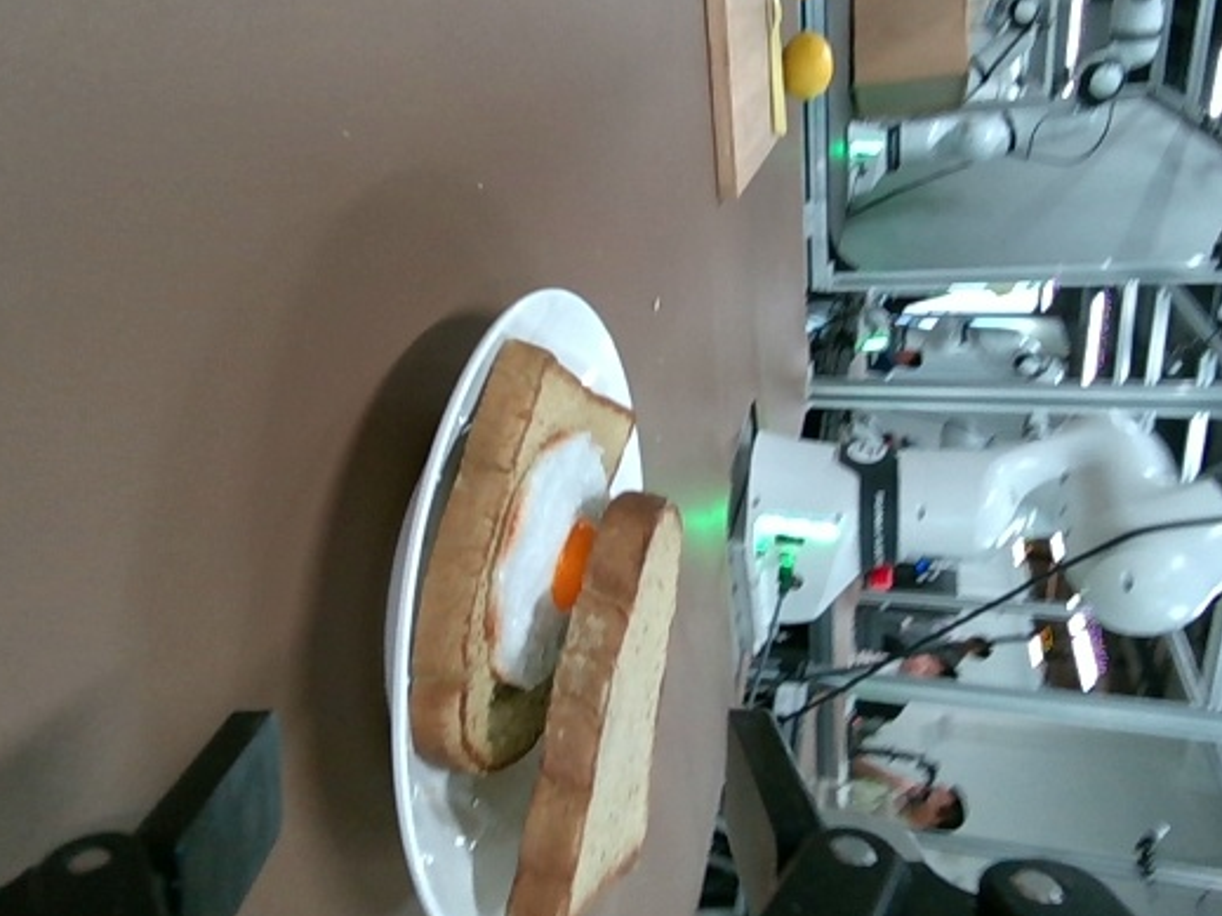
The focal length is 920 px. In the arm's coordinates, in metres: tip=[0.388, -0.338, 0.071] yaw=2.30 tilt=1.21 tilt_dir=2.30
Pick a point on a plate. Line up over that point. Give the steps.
Plate: pixel (462, 820)
Where the gripper would land: (153, 685)
Offset right in the picture ~ 0.109 m
Offset up in the picture ~ -0.085 m
Picture right, in the arm's axes = (cos(yaw), sin(yaw)) = (cos(2.30), sin(2.30)) = (-0.666, 0.746)
Picture up, in the arm's axes = (-sin(yaw), cos(yaw)) = (-0.746, -0.666)
Move = offset right * picture right + offset up * picture up = 0.109 * (-0.666, 0.746) + (-0.085) * (-0.746, -0.666) = (-0.009, 0.138) m
Target = tip + move = (0.388, -0.338) + (-0.009, 0.138) = (0.379, -0.200) m
Length of the move = sqrt((-0.009)**2 + 0.138**2) = 0.138 m
Already lined up (within 0.02 m)? 0.138 >= 0.02, so no
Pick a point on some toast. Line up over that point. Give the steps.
Toast: pixel (476, 726)
Where the gripper would land: (153, 685)
Offset right in the picture ~ 0.106 m
Offset up in the picture ~ -0.051 m
Picture right, in the arm's axes = (cos(yaw), sin(yaw)) = (cos(2.30), sin(2.30)) = (-0.666, 0.746)
Picture up, in the arm's axes = (-sin(yaw), cos(yaw)) = (-0.746, -0.666)
Move = offset right * picture right + offset up * picture up = 0.106 * (-0.666, 0.746) + (-0.051) * (-0.746, -0.666) = (-0.033, 0.113) m
Target = tip + move = (0.388, -0.338) + (-0.033, 0.113) = (0.355, -0.225) m
Length of the move = sqrt((-0.033)**2 + 0.113**2) = 0.118 m
Already lined up (within 0.02 m)? 0.118 >= 0.02, so no
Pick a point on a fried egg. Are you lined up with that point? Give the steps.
Fried egg: pixel (561, 498)
Where the gripper would land: (153, 685)
Offset right in the picture ~ 0.139 m
Offset up in the picture ~ 0.016 m
Picture right, in the arm's axes = (cos(yaw), sin(yaw)) = (cos(2.30), sin(2.30)) = (-0.666, 0.746)
Picture up, in the arm's axes = (-sin(yaw), cos(yaw)) = (-0.746, -0.666)
Move = offset right * picture right + offset up * picture up = 0.139 * (-0.666, 0.746) + 0.016 * (-0.746, -0.666) = (-0.105, 0.093) m
Target = tip + move = (0.388, -0.338) + (-0.105, 0.093) = (0.283, -0.245) m
Length of the move = sqrt((-0.105)**2 + 0.093**2) = 0.140 m
Lined up (within 0.02 m)? 0.140 >= 0.02, so no
